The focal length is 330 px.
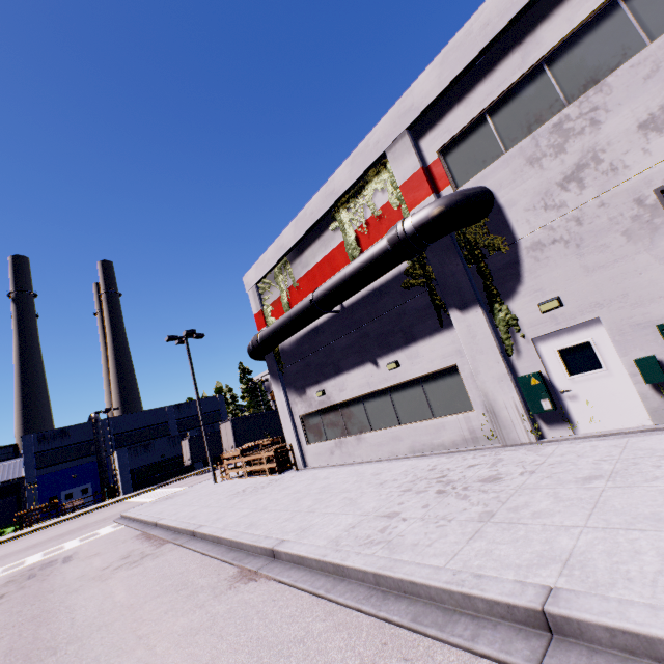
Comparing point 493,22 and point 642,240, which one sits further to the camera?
point 493,22

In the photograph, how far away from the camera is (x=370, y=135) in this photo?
11.7 meters

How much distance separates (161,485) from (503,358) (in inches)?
1525

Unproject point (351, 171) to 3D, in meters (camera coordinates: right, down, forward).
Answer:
(0.72, -6.04, 12.52)

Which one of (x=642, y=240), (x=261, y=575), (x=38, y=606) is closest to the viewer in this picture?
(x=261, y=575)

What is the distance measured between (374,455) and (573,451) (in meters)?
7.54

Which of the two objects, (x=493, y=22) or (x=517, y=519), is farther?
(x=493, y=22)

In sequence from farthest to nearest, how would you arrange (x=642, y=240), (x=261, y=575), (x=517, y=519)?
(x=642, y=240)
(x=261, y=575)
(x=517, y=519)

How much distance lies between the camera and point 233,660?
3.98 meters

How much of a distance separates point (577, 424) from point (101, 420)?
174ft

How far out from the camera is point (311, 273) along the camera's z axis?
594 inches

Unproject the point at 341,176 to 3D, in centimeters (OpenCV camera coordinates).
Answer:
(38, -602, 1289)

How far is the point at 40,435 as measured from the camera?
1602 inches

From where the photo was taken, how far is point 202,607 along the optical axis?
18.3ft

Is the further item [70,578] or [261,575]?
[70,578]

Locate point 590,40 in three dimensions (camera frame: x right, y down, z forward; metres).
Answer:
(5.79, -6.51, 7.42)

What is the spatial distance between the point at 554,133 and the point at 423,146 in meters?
3.69

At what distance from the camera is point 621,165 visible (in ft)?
23.3

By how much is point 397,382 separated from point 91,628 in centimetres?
965

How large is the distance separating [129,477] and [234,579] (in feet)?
131

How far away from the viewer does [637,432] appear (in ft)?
23.2

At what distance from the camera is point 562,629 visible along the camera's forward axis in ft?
9.32

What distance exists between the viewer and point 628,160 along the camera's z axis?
7020mm
